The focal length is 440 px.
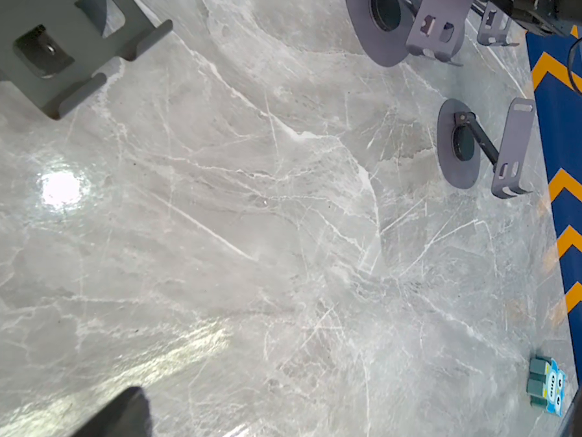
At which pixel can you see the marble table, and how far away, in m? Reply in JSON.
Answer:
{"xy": [227, 250], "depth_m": 0.247}

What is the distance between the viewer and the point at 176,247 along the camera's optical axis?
0.756 feet

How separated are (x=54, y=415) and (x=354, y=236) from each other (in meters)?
0.18

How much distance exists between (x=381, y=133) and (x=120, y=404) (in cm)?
27.1

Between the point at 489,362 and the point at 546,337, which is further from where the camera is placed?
the point at 546,337

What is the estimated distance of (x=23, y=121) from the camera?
0.19 m

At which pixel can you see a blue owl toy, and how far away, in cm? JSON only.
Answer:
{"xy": [545, 384], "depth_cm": 47.3}

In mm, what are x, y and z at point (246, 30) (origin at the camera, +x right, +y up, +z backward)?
(-25, 104, -254)

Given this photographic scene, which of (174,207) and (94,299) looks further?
(174,207)

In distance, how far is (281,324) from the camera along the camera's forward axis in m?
0.27

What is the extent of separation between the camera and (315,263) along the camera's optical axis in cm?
28.5

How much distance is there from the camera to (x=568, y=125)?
562 mm

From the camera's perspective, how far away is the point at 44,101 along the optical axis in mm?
176

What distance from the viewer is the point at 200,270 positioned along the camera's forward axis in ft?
0.78

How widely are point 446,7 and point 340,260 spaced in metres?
0.18

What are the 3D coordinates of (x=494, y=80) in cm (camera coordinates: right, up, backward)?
(23.3, 14.7, -45.4)

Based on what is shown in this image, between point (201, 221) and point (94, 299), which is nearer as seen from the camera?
point (94, 299)

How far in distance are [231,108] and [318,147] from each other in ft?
0.22

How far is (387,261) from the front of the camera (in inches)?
12.98
